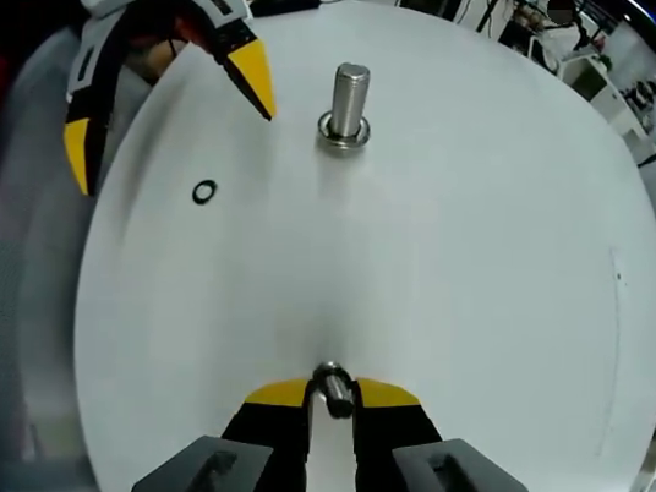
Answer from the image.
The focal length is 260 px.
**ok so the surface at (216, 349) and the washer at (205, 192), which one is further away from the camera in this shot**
washer at (205, 192)

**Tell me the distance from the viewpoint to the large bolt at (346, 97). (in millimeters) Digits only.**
133

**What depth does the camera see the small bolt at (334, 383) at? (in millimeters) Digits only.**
121

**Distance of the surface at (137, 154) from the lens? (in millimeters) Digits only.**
174

